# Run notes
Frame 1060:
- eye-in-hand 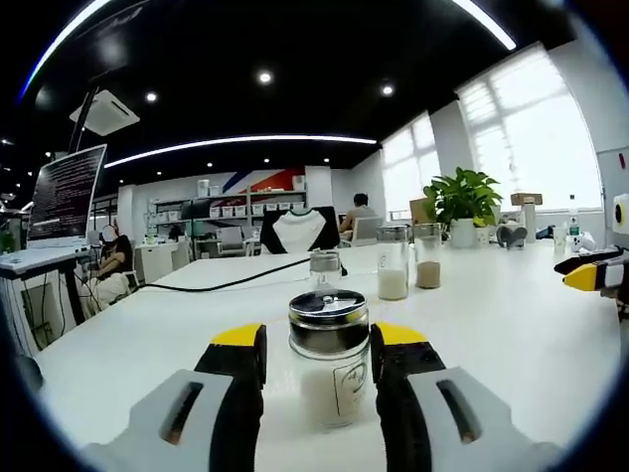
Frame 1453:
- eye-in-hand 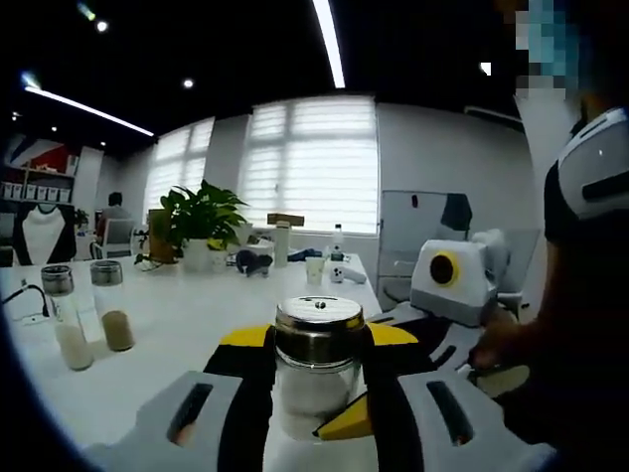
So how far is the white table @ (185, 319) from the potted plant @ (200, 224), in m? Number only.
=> 0.48
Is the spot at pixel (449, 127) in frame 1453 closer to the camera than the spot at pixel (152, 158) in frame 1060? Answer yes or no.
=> Yes
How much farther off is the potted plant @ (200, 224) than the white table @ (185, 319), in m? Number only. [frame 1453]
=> 0.39
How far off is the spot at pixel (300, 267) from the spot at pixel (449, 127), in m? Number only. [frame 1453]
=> 2.33
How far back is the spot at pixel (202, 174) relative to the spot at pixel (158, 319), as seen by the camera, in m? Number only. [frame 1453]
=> 2.34
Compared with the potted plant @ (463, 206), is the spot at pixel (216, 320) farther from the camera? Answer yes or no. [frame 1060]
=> No
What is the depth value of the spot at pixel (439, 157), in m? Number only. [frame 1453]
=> 1.87
